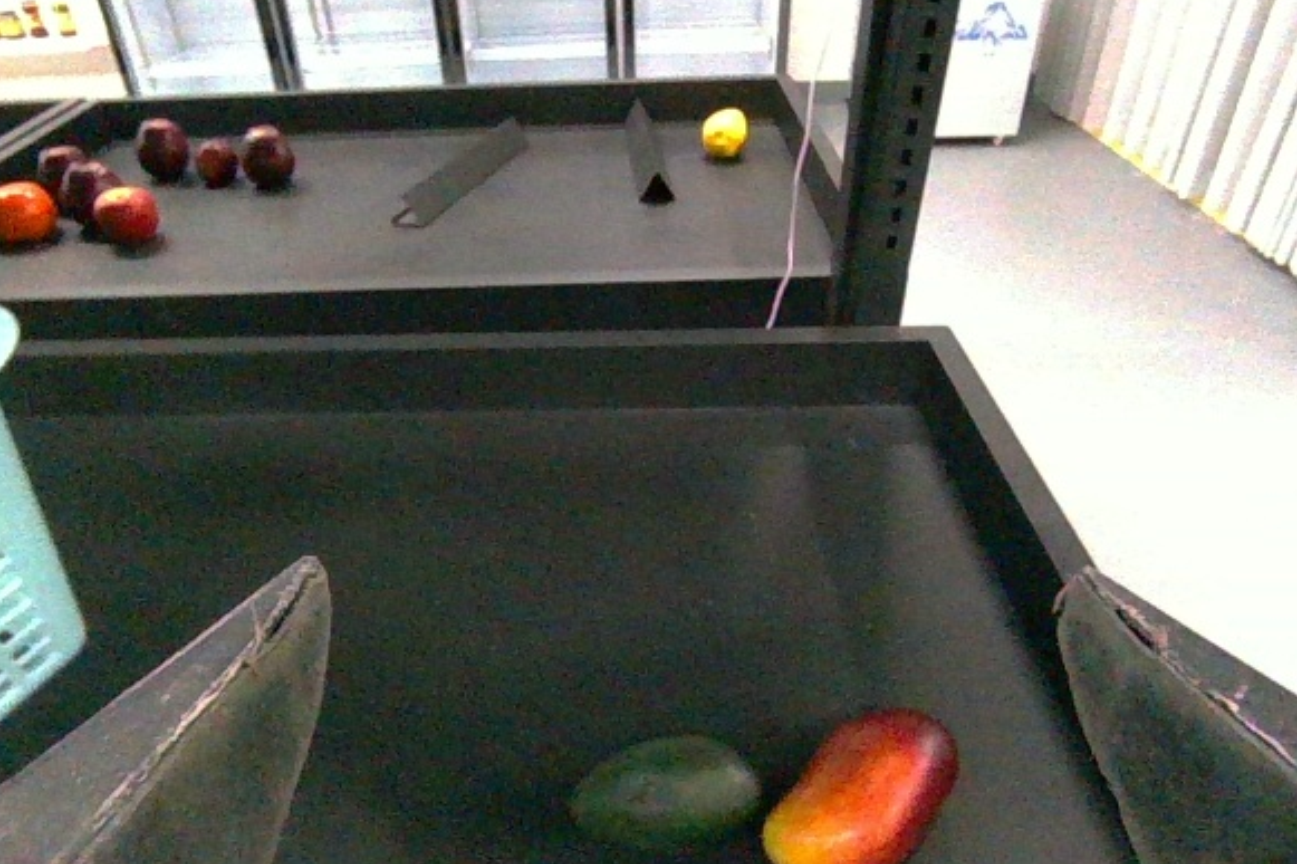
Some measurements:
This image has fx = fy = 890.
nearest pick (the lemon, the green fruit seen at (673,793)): The green fruit
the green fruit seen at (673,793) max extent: 98 mm
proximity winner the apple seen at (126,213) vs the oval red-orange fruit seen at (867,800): The oval red-orange fruit
